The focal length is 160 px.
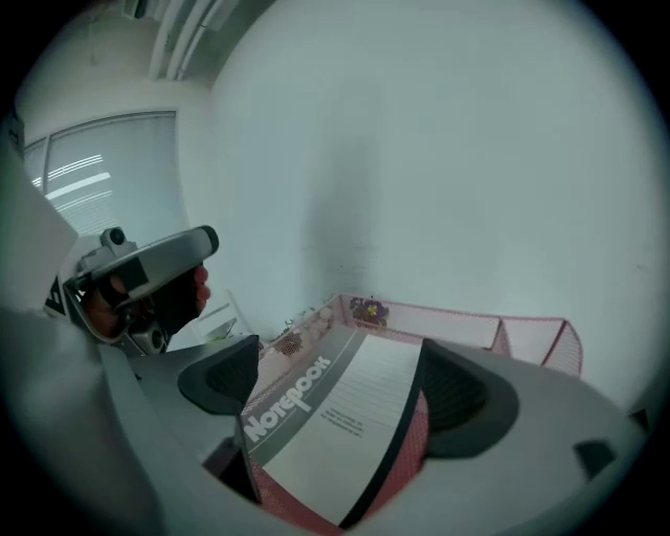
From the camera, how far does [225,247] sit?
78.3 cm

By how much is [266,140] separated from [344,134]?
1.127ft

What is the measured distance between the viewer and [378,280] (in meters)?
0.419

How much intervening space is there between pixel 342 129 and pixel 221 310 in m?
1.061

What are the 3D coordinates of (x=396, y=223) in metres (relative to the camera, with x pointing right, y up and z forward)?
(0.145, 0.100, 0.360)

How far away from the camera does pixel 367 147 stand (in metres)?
0.331

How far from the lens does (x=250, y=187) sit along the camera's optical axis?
58.4cm

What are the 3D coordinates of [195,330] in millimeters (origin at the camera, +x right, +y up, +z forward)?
(-814, -377, 698)

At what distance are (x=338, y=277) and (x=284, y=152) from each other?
1.519ft

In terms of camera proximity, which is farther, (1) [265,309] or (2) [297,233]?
(1) [265,309]

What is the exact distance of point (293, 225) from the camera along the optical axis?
523 millimetres

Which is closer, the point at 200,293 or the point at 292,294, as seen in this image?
the point at 200,293

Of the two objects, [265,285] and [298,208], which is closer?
[298,208]

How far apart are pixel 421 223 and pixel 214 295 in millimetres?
1325

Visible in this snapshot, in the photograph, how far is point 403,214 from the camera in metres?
0.345

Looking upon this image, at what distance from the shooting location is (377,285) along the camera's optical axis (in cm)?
42.4

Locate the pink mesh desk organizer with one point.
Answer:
[471, 326]

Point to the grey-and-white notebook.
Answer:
(335,409)

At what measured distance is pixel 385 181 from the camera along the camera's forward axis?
0.342 metres
